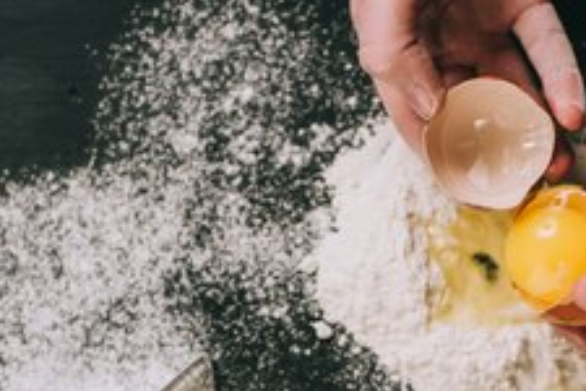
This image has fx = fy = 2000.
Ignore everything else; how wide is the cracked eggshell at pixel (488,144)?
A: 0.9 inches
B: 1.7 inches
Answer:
B
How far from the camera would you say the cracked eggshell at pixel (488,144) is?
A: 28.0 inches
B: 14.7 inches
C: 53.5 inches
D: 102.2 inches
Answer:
A
